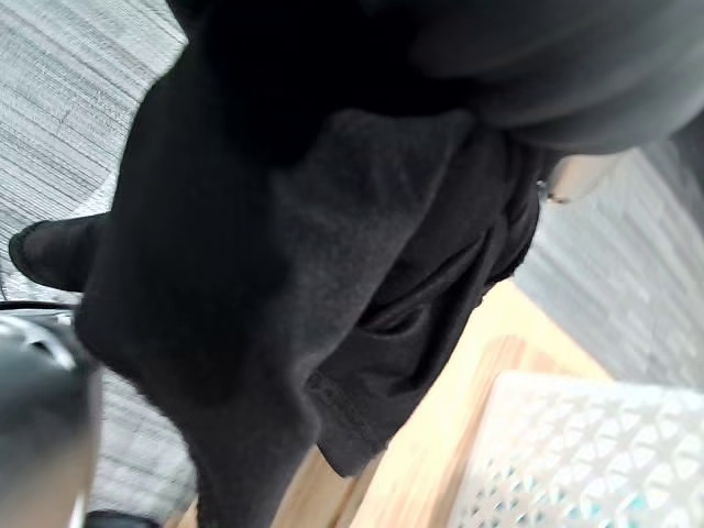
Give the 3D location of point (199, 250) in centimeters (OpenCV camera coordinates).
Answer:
(-2.9, -0.4, 6.1)

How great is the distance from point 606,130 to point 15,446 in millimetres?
188

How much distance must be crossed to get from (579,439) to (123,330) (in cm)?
23.9

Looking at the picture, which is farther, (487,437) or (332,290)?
(487,437)

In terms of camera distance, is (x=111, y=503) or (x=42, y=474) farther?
(x=111, y=503)

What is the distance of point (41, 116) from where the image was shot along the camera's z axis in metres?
0.583

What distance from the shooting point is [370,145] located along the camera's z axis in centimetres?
5.7

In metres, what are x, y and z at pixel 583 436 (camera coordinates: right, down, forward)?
(0.132, 0.096, 0.198)

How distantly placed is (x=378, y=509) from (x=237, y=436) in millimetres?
210

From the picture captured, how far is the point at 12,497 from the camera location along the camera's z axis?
0.351 feet

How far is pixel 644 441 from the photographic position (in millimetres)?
171

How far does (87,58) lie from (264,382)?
33.33 inches

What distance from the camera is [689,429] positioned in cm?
15.8

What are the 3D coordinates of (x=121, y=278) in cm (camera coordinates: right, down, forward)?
(-4.7, 0.1, 6.5)

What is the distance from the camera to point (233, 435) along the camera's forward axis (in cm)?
6.6

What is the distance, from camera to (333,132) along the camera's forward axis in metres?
0.057

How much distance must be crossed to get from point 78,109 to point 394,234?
2.667ft

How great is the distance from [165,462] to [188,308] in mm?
710

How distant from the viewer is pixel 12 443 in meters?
0.108

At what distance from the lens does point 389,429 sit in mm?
111

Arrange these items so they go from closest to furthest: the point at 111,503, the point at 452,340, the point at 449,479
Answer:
the point at 452,340 → the point at 449,479 → the point at 111,503

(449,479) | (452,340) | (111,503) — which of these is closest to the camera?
(452,340)

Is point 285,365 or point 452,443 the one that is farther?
point 452,443
